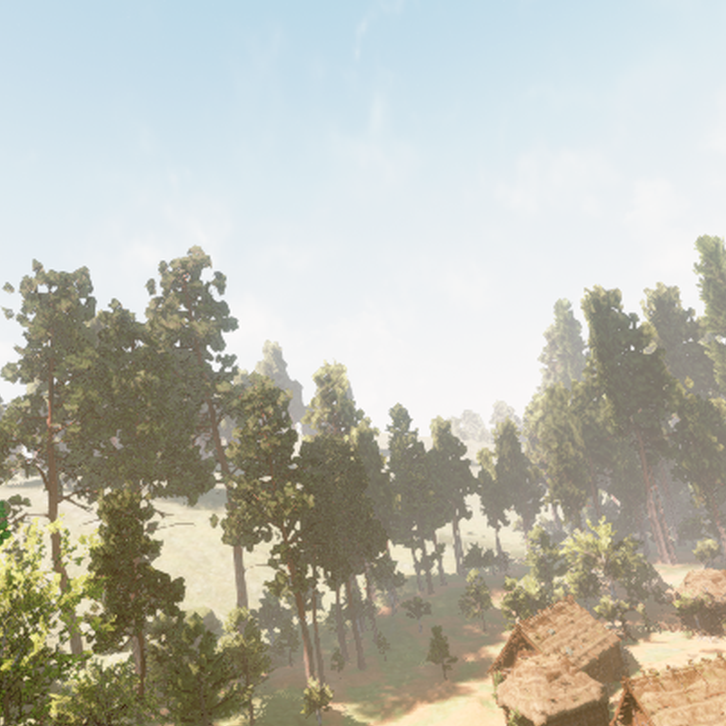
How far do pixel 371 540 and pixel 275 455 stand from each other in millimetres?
18028

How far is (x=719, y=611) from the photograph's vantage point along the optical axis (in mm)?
67069

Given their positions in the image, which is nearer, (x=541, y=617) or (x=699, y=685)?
(x=699, y=685)

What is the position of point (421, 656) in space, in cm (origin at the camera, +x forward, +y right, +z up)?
(7485, 771, -4004)

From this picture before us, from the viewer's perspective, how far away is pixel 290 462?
219 ft

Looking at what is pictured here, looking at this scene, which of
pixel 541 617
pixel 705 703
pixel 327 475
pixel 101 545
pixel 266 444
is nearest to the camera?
pixel 705 703

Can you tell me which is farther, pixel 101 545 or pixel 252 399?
pixel 252 399

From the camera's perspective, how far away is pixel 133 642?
63.9 meters

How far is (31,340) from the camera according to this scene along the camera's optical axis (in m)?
67.8

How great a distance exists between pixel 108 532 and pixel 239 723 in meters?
24.5

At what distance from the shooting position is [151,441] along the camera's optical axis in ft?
223

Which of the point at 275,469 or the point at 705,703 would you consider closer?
the point at 705,703

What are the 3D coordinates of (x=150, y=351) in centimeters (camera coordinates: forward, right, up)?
(7269, -2718, 90)

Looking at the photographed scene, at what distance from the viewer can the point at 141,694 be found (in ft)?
156

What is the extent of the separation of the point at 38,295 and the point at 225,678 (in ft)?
172

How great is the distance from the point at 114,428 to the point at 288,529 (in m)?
24.7

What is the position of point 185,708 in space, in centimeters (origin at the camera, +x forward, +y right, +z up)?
(4650, -1509, -2966)

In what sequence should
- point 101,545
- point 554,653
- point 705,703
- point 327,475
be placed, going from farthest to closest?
point 327,475 > point 554,653 > point 101,545 > point 705,703

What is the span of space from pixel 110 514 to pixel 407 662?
46047 millimetres

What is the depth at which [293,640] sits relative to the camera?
7483cm

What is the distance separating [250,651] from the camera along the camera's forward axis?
184ft

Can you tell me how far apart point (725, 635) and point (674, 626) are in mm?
6091

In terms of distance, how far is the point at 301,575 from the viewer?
5812 cm
